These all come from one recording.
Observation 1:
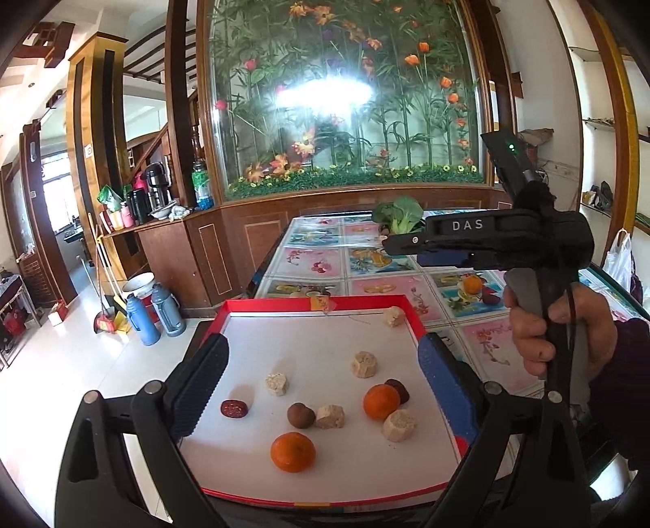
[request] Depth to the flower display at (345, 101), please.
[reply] 47.1 in
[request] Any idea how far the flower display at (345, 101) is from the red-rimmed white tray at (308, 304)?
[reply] 52.2 in
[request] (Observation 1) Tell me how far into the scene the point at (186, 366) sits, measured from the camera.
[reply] 3.0 in
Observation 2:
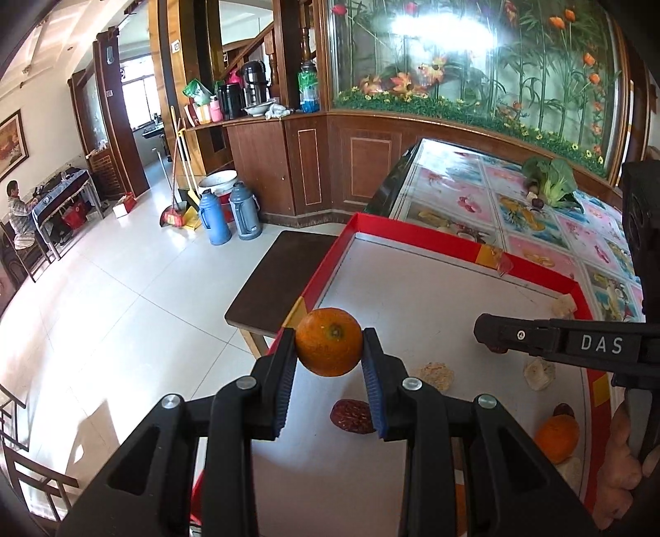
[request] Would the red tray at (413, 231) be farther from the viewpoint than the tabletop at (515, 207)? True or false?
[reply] false
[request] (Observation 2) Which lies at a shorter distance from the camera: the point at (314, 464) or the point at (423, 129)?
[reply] the point at (314, 464)
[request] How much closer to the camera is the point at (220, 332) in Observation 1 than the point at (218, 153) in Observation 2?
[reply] 53.9 in
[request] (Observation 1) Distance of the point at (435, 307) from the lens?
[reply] 13.4 in
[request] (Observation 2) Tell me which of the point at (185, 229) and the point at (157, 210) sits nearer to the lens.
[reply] the point at (185, 229)
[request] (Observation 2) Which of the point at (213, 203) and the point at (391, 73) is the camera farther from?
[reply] the point at (213, 203)
